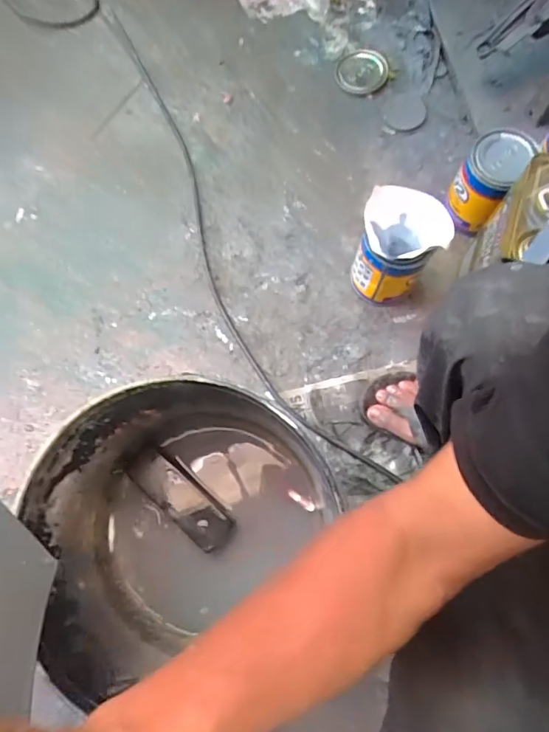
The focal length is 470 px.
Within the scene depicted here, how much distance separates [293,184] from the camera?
817 millimetres

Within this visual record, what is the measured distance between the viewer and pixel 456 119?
2.727ft

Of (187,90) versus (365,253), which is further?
(187,90)

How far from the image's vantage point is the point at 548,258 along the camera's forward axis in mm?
506

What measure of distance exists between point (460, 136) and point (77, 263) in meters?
0.69

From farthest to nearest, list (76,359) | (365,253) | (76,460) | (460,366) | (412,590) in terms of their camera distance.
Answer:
(76,359) > (365,253) > (76,460) > (460,366) > (412,590)

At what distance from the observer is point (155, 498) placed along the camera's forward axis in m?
0.59

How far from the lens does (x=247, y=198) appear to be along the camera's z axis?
0.83 metres

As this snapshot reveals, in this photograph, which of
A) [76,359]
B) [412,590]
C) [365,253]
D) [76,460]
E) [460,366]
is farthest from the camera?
[76,359]

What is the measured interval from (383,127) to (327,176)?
5.24 inches

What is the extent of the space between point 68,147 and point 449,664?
0.94 m

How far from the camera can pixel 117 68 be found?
2.953 ft

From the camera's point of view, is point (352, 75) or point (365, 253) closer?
point (365, 253)

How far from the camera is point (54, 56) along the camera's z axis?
2.951 ft

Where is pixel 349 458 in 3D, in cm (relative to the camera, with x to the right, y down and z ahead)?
(11.4, 14.1, 71.2)

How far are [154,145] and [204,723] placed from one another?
0.88 m

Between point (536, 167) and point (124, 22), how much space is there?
2.474ft

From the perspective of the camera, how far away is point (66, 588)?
0.47 metres

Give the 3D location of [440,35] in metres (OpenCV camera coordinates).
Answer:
(0.283, -0.566, 0.798)

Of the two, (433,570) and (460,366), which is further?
(460,366)

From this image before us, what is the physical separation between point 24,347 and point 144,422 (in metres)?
0.38

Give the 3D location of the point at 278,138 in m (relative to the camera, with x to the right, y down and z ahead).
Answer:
(0.007, -0.405, 0.831)

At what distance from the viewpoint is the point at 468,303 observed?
1.090ft
